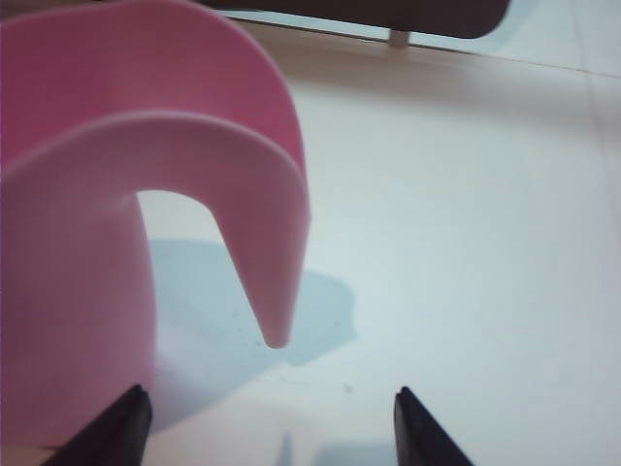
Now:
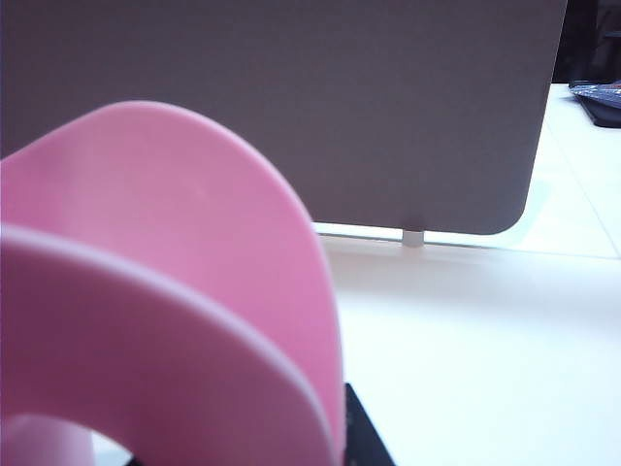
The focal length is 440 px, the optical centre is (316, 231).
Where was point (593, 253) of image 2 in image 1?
[563, 64]
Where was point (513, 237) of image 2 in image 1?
[494, 43]
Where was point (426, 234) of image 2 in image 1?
[411, 35]
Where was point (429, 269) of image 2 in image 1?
[410, 70]
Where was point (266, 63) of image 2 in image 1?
out of view
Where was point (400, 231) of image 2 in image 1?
[387, 30]
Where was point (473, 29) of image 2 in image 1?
out of view
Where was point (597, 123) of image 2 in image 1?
out of view
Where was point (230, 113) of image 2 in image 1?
out of view
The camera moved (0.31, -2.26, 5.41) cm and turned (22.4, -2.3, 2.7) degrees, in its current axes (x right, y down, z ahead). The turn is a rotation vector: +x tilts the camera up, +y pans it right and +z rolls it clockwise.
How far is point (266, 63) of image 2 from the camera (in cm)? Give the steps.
In image 1: out of view, so can't triangulate
Depth ≈ 40.4 cm
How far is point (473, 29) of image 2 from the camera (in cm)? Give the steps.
In image 1: out of view, so can't triangulate
Depth ≈ 35.2 cm
